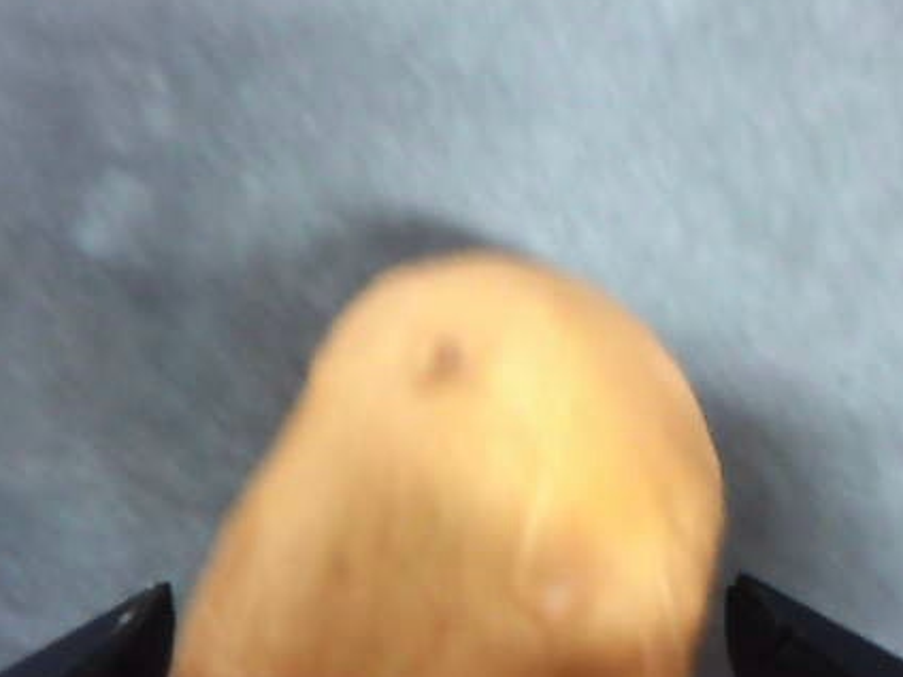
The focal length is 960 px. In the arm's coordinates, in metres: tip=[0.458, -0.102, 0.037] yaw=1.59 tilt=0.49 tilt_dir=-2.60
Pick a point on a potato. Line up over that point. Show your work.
Potato: pixel (437, 650)
Spot straight below the gripper: (449, 612)
Gap right in the image ≈ 0.008 m
Gap up in the image ≈ 0.001 m
Image right, in the arm's axes = (cos(yaw), sin(yaw)) = (cos(1.59), sin(1.59)) = (-0.019, 1.000)
Image up, in the arm's axes = (-sin(yaw), cos(yaw)) = (-1.000, -0.019)
Move = gap right · image right + gap up · image up = 0.008 · (-0.019, 1.000) + 0.001 · (-1.000, -0.019) = (-0.001, 0.008) m
Goal = tip + move = (0.458, -0.102) + (-0.001, 0.008) = (0.457, -0.094) m
Distance to move = √((-0.001)² + 0.008²) = 0.008 m
Lined up before the move (within 0.02 m)? 0.008 < 0.02, so yes
